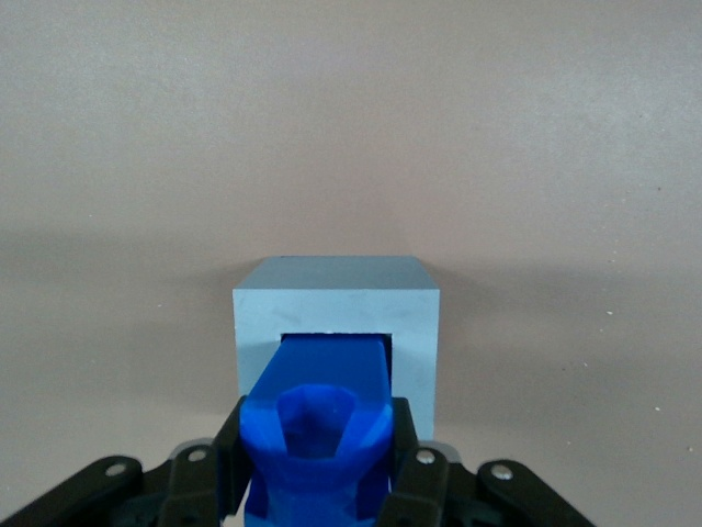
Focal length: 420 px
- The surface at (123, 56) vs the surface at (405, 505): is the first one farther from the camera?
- yes
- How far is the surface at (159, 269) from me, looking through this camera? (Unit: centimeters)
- From the lens, the surface at (159, 269) is about 26 cm away.
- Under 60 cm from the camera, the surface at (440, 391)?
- yes
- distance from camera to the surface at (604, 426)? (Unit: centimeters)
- The surface at (604, 426) is at a depth of 29 cm.
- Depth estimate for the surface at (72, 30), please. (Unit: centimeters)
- From the viewpoint of this photo, the surface at (72, 30) is 23 cm away.
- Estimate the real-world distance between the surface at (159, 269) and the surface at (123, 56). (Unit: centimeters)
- The surface at (159, 269) and the surface at (123, 56) are 12 cm apart.
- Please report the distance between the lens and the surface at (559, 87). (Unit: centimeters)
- The range from the camera to the surface at (559, 87) is 24 cm.
